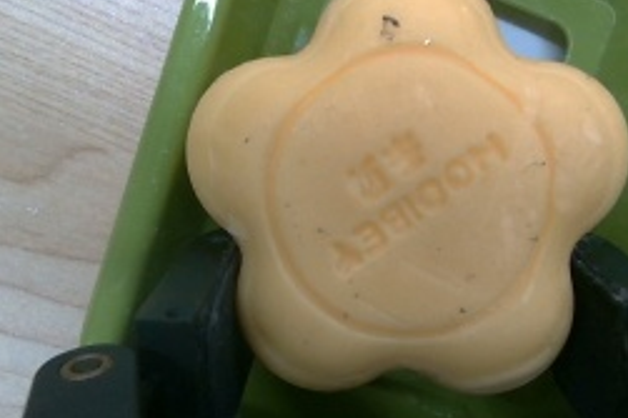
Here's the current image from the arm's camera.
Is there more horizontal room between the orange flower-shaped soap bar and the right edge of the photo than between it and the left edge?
no

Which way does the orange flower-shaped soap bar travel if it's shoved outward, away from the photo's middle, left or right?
right

